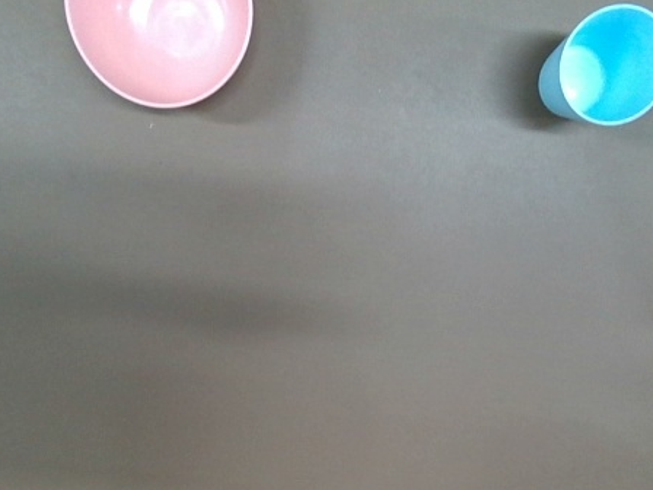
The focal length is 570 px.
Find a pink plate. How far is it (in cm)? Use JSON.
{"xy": [162, 35], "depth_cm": 44.7}
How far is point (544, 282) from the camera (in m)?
0.51
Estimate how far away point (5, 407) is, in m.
0.55
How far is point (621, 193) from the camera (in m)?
0.48
